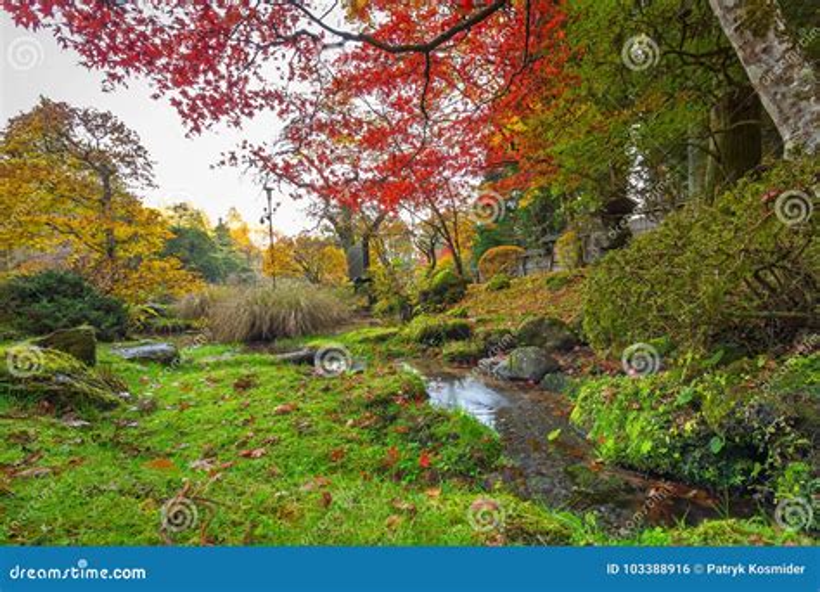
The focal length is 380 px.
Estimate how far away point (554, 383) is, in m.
4.621
